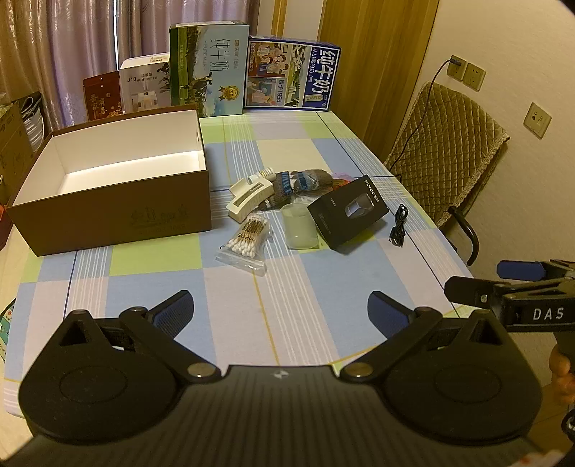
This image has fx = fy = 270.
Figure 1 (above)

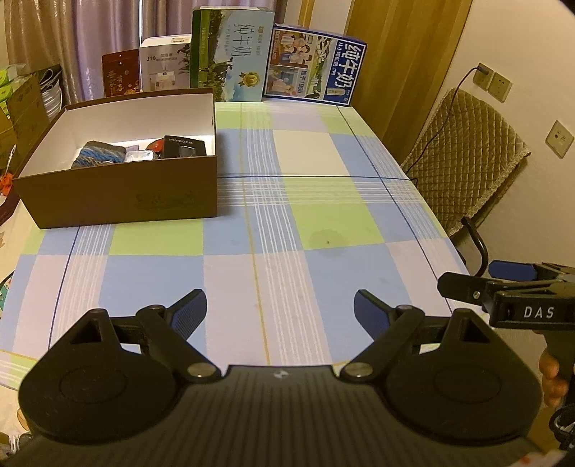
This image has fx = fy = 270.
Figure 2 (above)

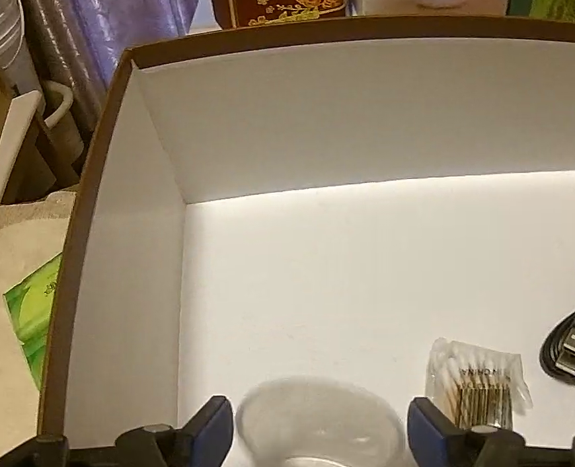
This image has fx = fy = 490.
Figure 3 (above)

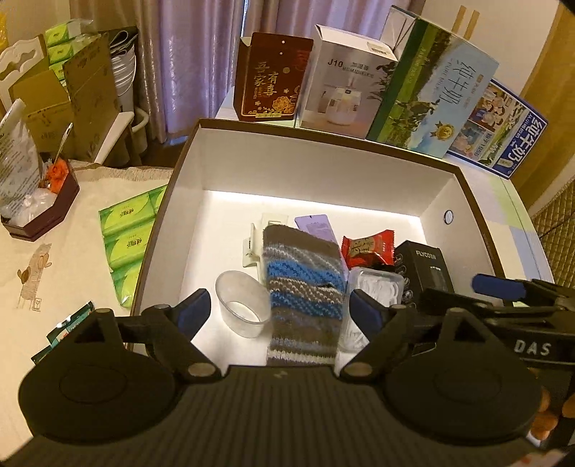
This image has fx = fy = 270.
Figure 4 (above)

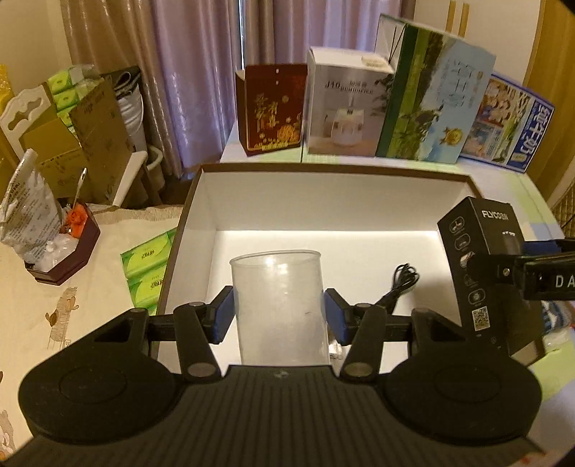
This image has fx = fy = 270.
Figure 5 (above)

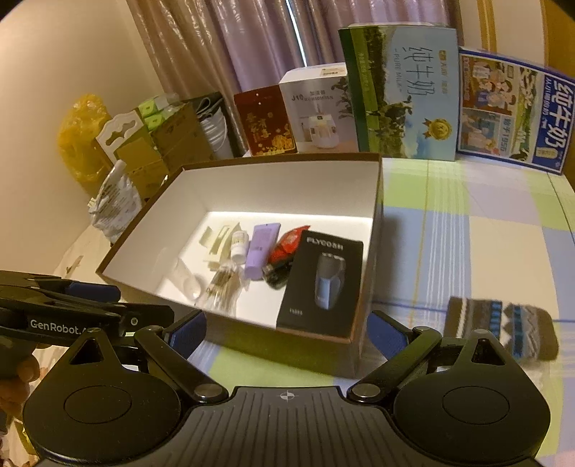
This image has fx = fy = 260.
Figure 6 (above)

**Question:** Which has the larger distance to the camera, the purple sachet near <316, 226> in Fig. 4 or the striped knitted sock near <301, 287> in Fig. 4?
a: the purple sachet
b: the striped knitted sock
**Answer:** a

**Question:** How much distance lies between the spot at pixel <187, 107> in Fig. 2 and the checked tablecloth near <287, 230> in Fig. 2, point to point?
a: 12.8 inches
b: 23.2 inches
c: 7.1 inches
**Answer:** a

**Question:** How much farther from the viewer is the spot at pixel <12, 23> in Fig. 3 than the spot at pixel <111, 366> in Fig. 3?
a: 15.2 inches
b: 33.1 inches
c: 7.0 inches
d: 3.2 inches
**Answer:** b

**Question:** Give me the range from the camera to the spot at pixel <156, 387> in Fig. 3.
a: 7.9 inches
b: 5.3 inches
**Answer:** a

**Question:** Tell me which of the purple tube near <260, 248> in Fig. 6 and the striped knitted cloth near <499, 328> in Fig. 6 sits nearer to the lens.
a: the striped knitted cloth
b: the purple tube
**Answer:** a

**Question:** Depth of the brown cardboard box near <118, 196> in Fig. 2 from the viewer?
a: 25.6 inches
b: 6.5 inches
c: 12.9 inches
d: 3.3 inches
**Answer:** c

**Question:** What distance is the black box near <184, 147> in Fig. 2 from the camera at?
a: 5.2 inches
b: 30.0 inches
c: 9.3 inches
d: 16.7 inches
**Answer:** d

